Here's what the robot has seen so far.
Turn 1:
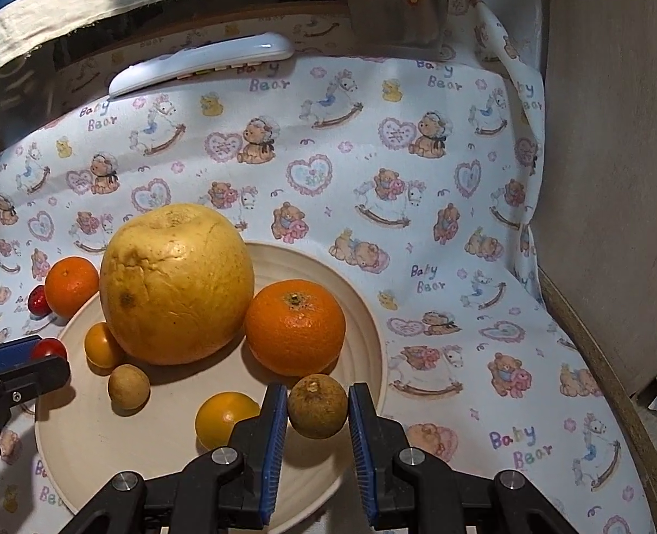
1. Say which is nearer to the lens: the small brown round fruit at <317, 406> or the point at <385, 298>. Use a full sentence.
From the camera's viewpoint, the closer of the small brown round fruit at <317, 406> and the point at <385, 298> is the small brown round fruit at <317, 406>.
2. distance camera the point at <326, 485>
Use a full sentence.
The distance from the camera to the point at <326, 485> is 0.103 meters.
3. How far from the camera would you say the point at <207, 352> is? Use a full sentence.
The z-distance from the camera to the point at <207, 352> is 0.154 meters.
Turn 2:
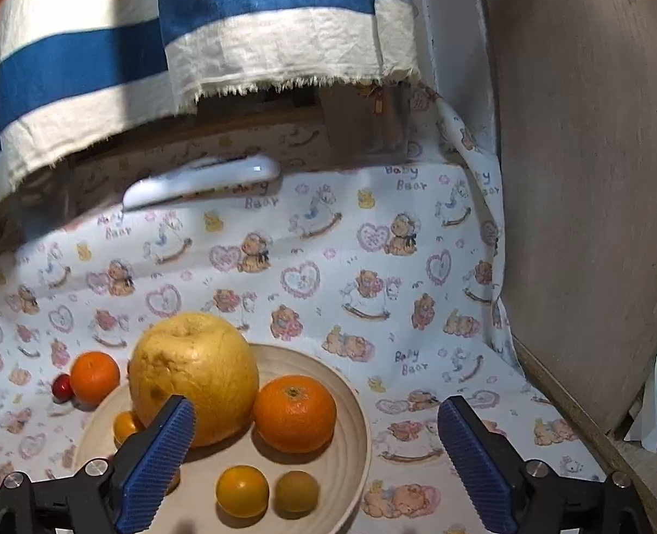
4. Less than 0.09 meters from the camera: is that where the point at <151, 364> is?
No
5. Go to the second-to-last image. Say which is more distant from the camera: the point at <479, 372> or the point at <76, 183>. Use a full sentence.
Ranking the point at <479, 372> and the point at <76, 183> by depth, the farther comes out as the point at <76, 183>.
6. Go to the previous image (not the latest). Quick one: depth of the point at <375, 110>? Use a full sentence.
The estimated depth of the point at <375, 110> from the camera is 0.230 meters.
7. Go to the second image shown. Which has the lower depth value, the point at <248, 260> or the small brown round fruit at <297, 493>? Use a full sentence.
Comparing the point at <248, 260> with the small brown round fruit at <297, 493>, the nearer to the camera is the small brown round fruit at <297, 493>.
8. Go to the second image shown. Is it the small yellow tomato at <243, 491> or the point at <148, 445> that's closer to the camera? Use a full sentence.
Of the small yellow tomato at <243, 491> and the point at <148, 445>, the lower depth value goes to the point at <148, 445>.
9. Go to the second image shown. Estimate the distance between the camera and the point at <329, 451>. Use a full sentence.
The estimated depth of the point at <329, 451> from the camera is 0.177 meters.
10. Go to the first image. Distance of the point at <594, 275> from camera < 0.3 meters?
Yes
